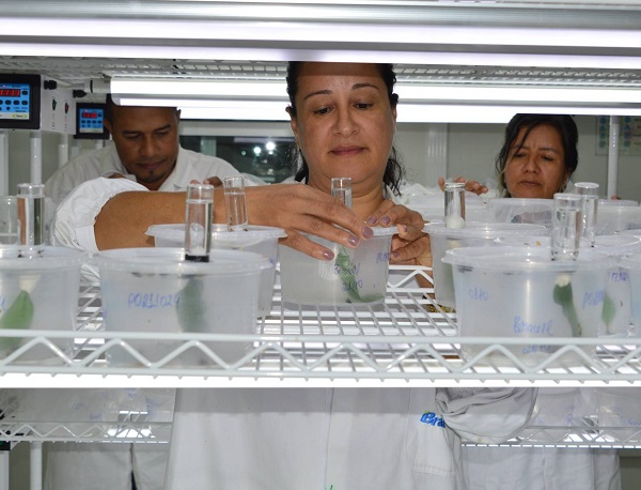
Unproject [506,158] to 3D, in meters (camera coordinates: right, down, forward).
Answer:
(0.62, -0.29, 2.56)

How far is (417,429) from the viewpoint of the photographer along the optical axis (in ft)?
4.34

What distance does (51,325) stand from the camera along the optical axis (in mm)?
746

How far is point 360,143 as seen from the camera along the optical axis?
4.47 feet

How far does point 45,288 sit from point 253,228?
0.26 meters

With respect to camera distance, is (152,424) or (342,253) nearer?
(342,253)

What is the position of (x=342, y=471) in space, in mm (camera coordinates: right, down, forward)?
(38, 390, 1331)

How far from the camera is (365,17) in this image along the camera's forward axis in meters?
0.74

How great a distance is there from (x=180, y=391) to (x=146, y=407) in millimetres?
417

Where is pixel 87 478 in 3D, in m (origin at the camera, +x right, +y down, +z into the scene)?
(-0.70, 0.70, 2.32)

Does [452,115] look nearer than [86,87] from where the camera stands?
Yes

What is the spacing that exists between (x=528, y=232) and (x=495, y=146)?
4.47 m

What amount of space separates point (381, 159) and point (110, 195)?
0.50 m

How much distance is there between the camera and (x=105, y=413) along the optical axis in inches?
63.2

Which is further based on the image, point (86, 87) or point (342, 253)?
point (86, 87)

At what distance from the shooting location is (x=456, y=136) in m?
5.34

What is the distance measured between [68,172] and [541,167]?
1950 mm

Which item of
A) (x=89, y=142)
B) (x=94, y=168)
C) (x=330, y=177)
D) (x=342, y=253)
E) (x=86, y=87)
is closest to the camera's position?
(x=342, y=253)

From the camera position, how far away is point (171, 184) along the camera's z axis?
321 cm

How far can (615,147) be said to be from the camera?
2.59 meters

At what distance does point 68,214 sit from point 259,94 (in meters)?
0.61

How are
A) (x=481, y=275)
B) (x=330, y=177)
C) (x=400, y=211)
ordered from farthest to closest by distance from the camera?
(x=330, y=177) → (x=400, y=211) → (x=481, y=275)

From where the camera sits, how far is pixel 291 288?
3.11 feet
